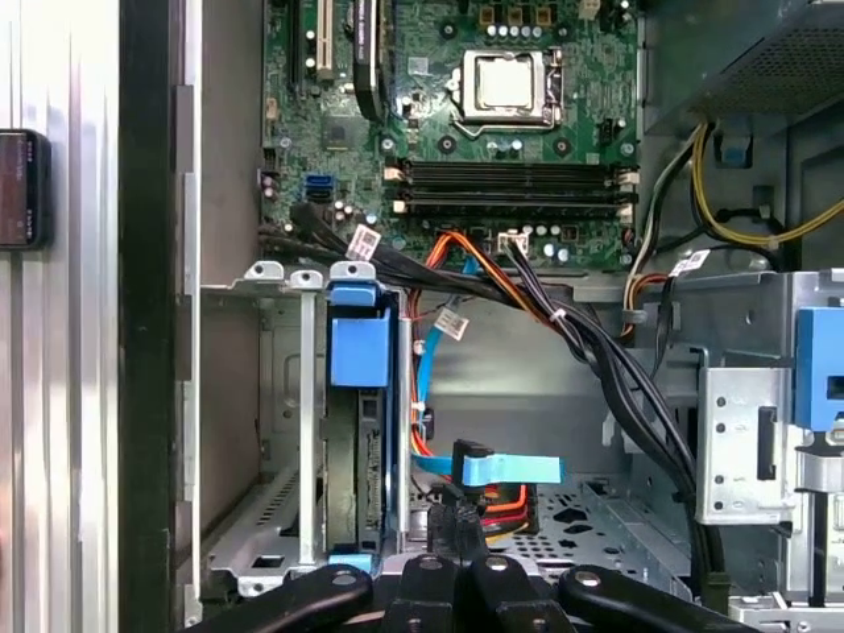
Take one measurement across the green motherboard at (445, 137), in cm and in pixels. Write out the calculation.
Actual size: about 24.2 cm
Endpoints: (264, 137), (636, 137)
Size in the image = 636 - 264 = 372 px
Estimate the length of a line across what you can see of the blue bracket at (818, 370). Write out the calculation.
Actual size: about 4.5 cm
Endpoints: (818, 307), (818, 430)
Size in the image = 430 - 307 = 123 px
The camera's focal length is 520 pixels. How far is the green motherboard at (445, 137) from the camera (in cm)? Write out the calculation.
Distance = focal length * actual size / size in the image = 520 * 24.2 / 372 = 33.8 cm
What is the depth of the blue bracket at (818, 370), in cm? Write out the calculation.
Distance = focal length * actual size / size in the image = 520 * 4.5 / 123 = 19.0 cm
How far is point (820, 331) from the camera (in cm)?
18.8
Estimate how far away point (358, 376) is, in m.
0.20
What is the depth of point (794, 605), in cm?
19.7
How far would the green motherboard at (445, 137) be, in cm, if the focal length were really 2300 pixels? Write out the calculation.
Distance = focal length * actual size / size in the image = 2300 * 24.2 / 372 = 149.6 cm
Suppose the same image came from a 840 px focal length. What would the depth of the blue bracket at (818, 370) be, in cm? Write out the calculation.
Distance = focal length * actual size / size in the image = 840 * 4.5 / 123 = 30.7 cm
